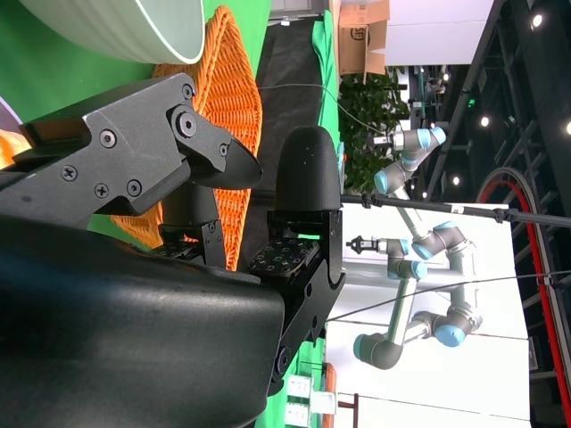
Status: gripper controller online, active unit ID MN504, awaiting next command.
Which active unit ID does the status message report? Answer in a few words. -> Unit ID MN504
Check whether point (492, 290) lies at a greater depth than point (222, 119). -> yes
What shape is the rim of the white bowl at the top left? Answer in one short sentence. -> The rim is rounded.
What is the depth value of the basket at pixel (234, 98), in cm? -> The camera sees the basket at pixel (234, 98) at a depth of 49 centimetres.
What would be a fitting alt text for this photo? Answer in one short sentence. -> A black robotic gripper reaches over a green table near a woven orange basket, with other robots in the background.
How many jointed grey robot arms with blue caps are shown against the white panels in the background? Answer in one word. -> Two
